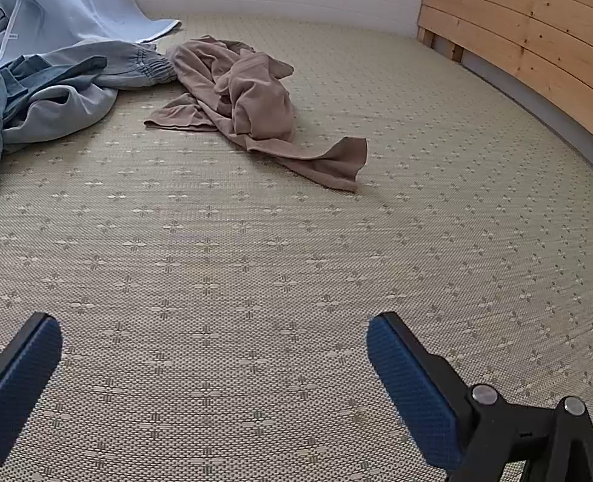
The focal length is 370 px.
point (261, 170) distance from viewpoint - 16.7 in
lens-to-point (34, 198) distance - 12.7 in
point (261, 170) to point (448, 281) dist - 9.4 in
point (236, 354) observed depth - 9.9 in
